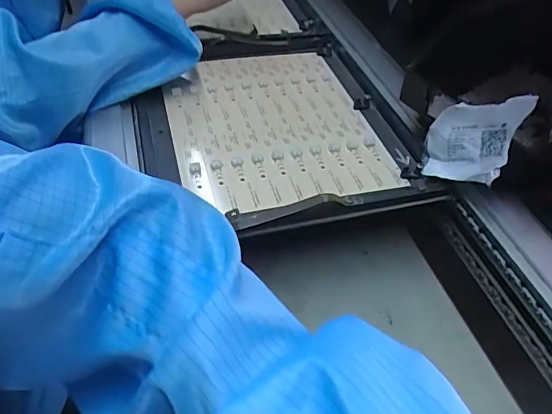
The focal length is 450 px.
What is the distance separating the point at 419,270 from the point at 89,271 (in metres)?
0.361

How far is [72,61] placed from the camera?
437mm

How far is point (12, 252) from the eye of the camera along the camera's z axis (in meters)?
0.199

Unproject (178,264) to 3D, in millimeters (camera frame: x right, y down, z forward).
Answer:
(-46, 27, 213)

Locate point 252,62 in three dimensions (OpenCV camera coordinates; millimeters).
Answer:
(-31, -189, 590)

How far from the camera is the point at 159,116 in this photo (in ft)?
1.575

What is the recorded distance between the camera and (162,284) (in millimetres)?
212

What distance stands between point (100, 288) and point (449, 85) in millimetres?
434

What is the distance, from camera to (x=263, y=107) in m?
0.515

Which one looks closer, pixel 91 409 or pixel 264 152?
pixel 91 409

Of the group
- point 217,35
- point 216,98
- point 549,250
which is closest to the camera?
point 549,250

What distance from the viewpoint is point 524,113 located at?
0.359 meters

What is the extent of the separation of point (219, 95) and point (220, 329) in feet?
1.253

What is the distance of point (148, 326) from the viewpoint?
208 millimetres

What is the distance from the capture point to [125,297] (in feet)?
0.705

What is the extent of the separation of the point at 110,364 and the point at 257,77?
1.367 feet

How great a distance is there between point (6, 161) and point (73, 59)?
0.898ft

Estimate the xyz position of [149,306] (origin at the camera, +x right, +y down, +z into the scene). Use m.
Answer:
(-0.059, 0.046, 0.211)

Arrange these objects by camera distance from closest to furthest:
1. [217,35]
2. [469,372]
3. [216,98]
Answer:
[469,372]
[216,98]
[217,35]

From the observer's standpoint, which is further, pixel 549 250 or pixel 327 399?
pixel 549 250

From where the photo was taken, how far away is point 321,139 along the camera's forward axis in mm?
479

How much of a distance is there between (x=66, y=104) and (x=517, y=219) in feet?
1.394

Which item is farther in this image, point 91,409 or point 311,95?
point 311,95
